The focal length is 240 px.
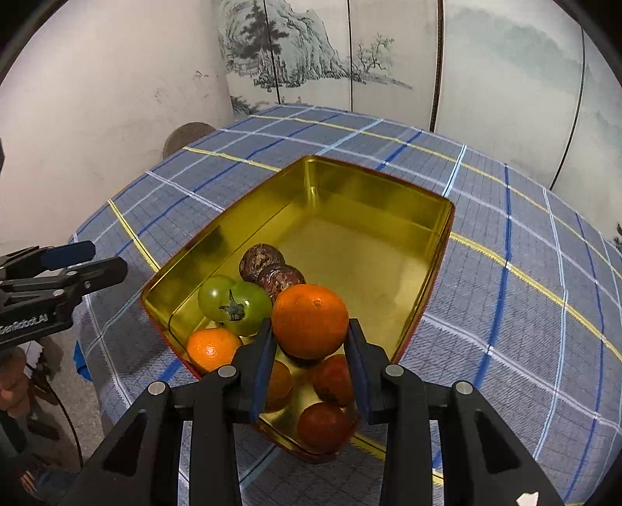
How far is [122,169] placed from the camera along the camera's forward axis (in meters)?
1.120

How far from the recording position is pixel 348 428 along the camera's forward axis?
4.35 inches

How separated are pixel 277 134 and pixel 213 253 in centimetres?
34.6

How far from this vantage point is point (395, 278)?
0.202 m

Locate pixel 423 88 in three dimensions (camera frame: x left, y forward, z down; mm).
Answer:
(-403, 597, -616)

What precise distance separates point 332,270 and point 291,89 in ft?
4.402

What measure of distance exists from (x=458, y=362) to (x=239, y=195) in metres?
0.311

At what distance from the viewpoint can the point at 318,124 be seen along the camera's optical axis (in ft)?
1.521

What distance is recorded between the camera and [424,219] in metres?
0.226

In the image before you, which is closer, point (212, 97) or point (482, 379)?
point (482, 379)

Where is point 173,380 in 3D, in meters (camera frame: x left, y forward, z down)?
(0.110, 0.155, 0.095)

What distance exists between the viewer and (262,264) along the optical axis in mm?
190

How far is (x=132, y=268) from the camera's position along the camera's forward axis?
0.237 metres

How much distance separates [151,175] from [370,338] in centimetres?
50.6

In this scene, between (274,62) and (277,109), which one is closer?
(277,109)

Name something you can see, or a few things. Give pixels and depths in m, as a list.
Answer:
- orange (310, 320): 0.099 m

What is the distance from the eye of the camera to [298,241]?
0.237 meters

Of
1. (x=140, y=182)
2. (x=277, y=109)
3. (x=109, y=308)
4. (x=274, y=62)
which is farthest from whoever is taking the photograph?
(x=274, y=62)
